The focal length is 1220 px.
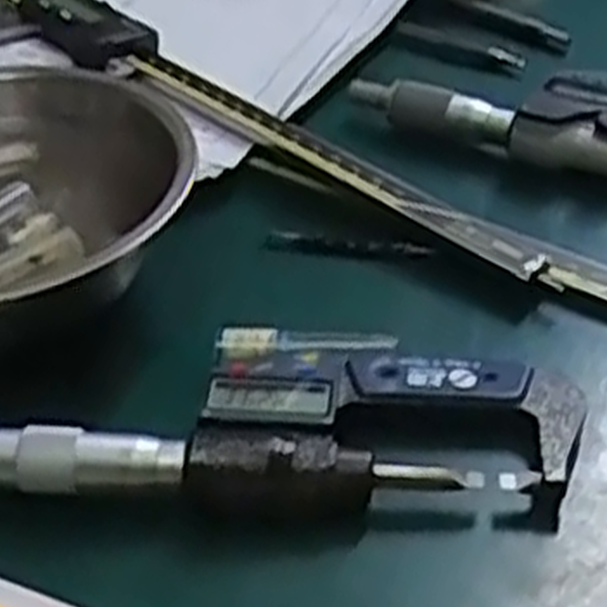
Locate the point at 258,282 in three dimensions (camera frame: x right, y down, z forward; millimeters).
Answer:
(-15, -7, 423)

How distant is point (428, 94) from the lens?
0.461 m

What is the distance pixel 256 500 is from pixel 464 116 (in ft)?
0.639

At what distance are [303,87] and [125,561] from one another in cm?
22.7

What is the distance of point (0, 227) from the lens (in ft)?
1.360

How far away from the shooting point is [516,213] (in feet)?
1.414

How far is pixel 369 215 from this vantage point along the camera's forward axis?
1.383 ft

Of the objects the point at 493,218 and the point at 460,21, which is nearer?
the point at 493,218

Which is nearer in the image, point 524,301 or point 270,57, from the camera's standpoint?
point 524,301

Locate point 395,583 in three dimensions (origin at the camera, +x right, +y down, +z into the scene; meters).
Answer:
(0.024, 0.073, 0.314)

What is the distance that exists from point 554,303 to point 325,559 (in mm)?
129

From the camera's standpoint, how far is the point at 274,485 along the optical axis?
0.326 meters

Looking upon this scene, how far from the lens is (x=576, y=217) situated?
438mm

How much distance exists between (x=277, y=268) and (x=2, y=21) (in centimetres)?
16.9

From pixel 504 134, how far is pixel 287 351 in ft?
0.459

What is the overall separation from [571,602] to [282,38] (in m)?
0.282

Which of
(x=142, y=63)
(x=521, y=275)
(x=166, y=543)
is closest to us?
(x=166, y=543)

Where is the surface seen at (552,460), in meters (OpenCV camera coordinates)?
(0.068, 0.043, 0.331)

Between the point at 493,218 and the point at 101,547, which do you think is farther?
the point at 493,218

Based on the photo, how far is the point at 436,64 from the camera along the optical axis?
52.0 centimetres

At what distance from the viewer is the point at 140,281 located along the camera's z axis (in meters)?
0.423

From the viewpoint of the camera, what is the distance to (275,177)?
17.52 inches

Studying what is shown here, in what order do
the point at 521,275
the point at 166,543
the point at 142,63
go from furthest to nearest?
1. the point at 142,63
2. the point at 521,275
3. the point at 166,543
